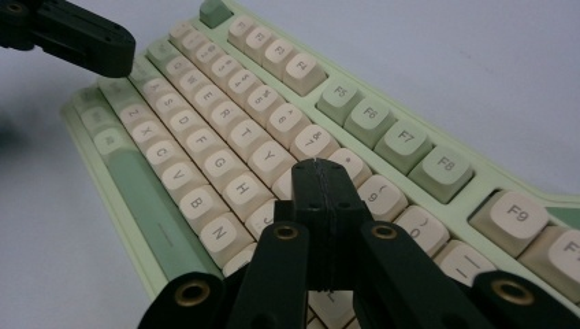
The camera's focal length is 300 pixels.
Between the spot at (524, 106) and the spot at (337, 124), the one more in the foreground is the spot at (337, 124).
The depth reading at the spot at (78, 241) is 6.4 in.
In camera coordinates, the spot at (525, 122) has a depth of 6.4 in.
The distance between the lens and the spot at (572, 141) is 6.0 in.
